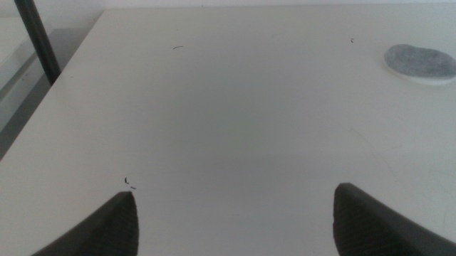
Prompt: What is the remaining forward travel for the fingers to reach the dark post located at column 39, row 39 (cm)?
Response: 29.6 cm

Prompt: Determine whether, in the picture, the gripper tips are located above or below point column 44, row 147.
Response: below

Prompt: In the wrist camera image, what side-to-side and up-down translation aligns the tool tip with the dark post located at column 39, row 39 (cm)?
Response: left: 22.4 cm and up: 2.7 cm

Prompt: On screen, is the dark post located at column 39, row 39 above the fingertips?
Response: yes

